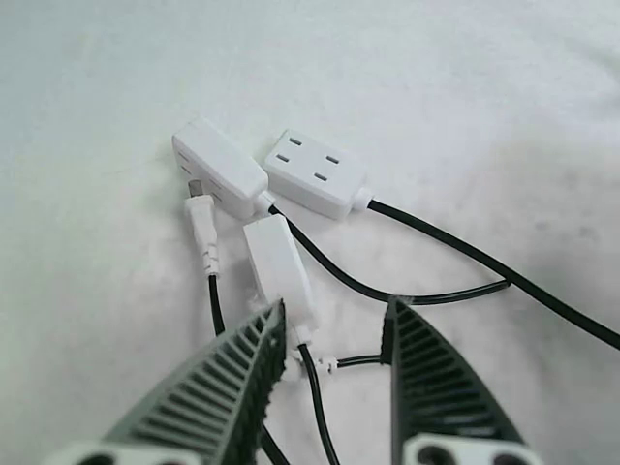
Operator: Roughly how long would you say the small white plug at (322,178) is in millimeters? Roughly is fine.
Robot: 49 mm
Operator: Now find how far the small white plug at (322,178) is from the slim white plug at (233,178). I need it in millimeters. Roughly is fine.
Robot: 38 mm
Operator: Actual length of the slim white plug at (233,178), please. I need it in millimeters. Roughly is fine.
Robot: 53 mm
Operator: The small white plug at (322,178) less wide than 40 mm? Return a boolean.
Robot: true
